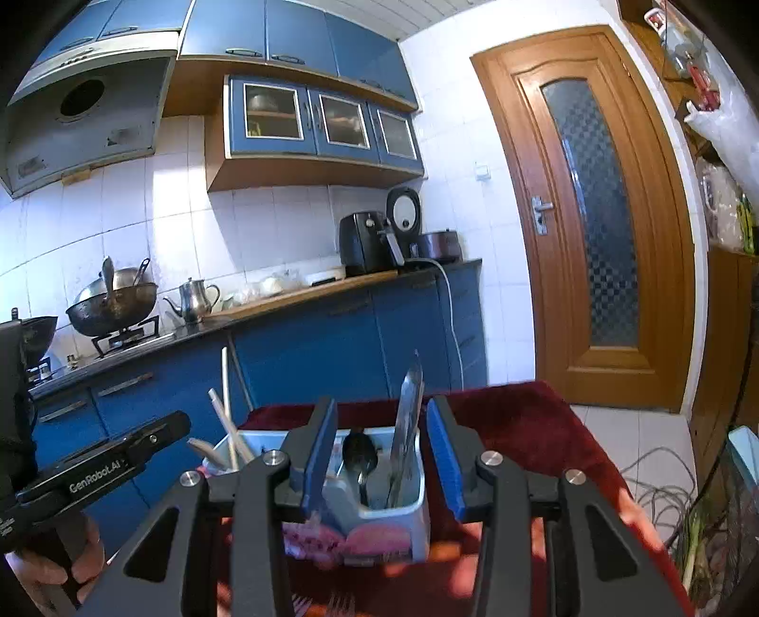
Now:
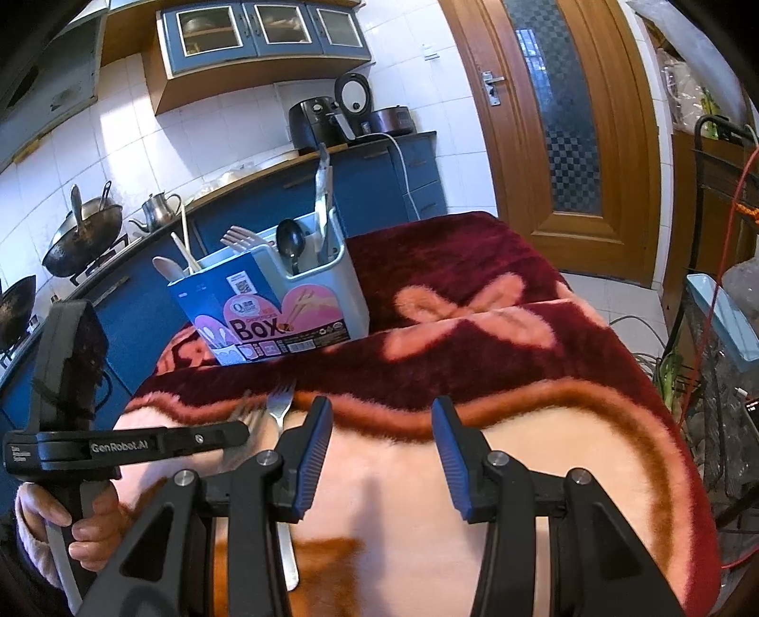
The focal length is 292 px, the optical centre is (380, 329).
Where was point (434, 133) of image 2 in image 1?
[480, 261]
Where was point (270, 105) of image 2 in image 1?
[322, 208]
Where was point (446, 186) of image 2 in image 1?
[486, 318]
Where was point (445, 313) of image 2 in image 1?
hidden
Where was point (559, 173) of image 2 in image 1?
[599, 306]
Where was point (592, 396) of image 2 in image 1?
out of view
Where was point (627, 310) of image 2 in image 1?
[656, 442]
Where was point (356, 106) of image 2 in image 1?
[406, 223]
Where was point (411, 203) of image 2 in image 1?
[453, 338]
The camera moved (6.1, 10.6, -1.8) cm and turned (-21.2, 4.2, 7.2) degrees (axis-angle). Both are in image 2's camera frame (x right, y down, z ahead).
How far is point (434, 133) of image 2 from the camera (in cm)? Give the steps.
Match in image 1: (480, 261)
Lens distortion: too large to triangulate
Estimated depth ≈ 124.8 cm
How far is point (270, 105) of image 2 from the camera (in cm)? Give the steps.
Match in image 1: (322, 208)
Lens distortion: too large to triangulate
Estimated depth ≈ 105.3 cm
